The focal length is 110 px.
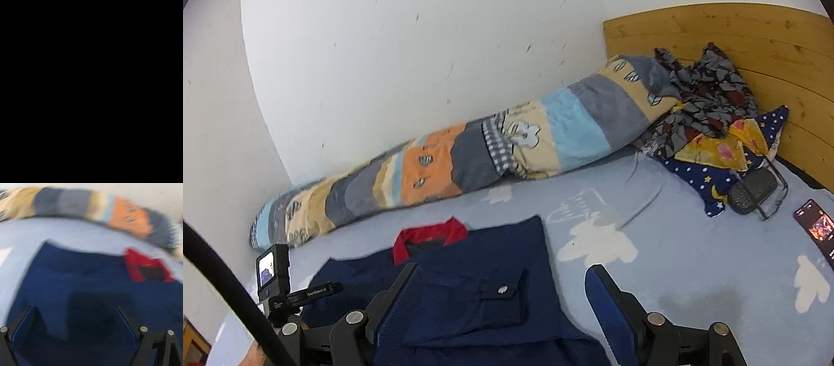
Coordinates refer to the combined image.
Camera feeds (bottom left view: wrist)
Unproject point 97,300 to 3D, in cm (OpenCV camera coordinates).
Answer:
(0.9, 3.8, 15.2)

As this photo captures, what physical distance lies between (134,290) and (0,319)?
0.762 ft

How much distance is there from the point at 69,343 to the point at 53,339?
0.022 meters

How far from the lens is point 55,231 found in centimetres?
29.5

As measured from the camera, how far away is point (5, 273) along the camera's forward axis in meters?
0.164

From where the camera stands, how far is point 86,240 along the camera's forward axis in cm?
29.2

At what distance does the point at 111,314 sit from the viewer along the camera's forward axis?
143 mm

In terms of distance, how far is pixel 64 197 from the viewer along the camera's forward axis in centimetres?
30.3

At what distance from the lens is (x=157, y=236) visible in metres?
0.370

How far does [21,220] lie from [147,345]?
506 millimetres

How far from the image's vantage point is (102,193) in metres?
0.348

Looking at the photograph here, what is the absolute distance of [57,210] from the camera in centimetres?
33.8

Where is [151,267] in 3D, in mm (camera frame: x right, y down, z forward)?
(161, -19, 253)

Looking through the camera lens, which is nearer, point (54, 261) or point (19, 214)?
point (54, 261)

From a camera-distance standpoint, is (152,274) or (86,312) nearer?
(86,312)

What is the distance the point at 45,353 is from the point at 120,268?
20.1cm

